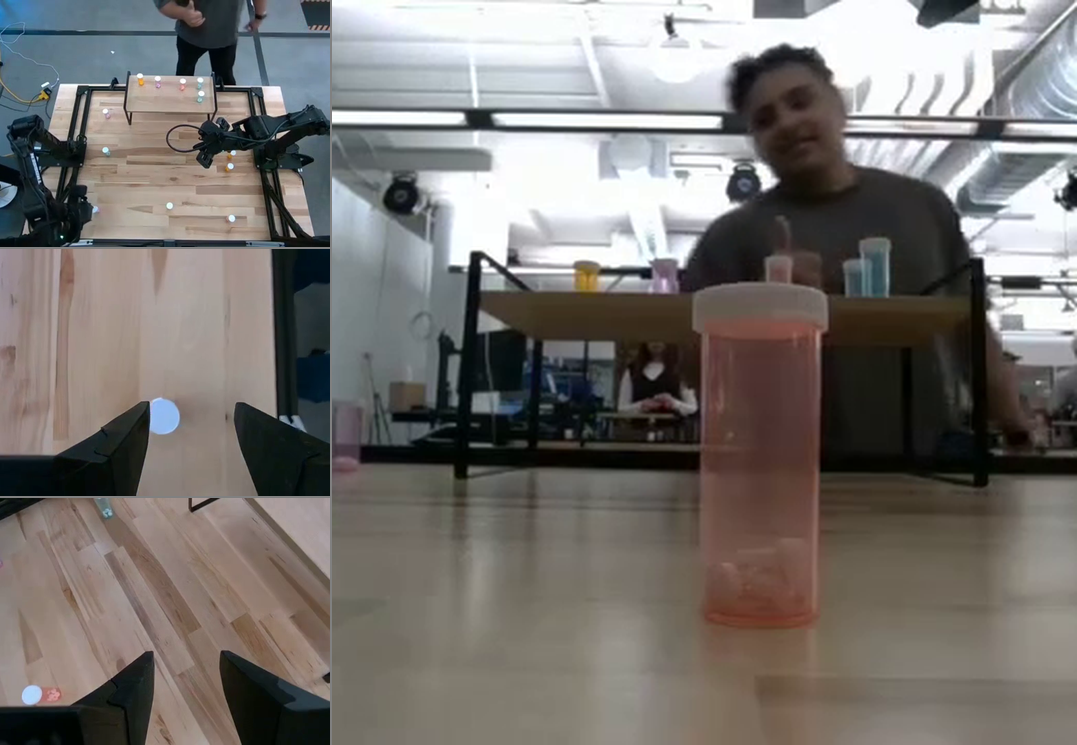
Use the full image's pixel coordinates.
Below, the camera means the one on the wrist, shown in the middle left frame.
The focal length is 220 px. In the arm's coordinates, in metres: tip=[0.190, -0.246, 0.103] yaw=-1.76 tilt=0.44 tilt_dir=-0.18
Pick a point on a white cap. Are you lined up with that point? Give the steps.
White cap: at (163, 415)
Where the gripper would land: (187, 404)
Offset right in the picture: about -0.020 m
Offset up in the picture: about -0.006 m
Picture right, in the arm's axes = (cos(yaw), sin(yaw)) = (cos(-1.76), sin(-1.76)) = (-0.188, -0.982)
Picture up, in the arm's axes = (-sin(yaw), cos(yaw)) = (0.982, -0.188)
Move = offset right * picture right + offset up * picture up = -0.020 * (-0.188, -0.982) + (-0.006) * (0.982, -0.188) = (-0.002, 0.021) m
Goal = tip + move = (0.190, -0.246) + (-0.002, 0.021) = (0.188, -0.225) m
Distance to move = sqrt((-0.002)^2 + 0.021^2) = 0.021 m
Lined up (within 0.02 m)? 0.021 >= 0.02, so no
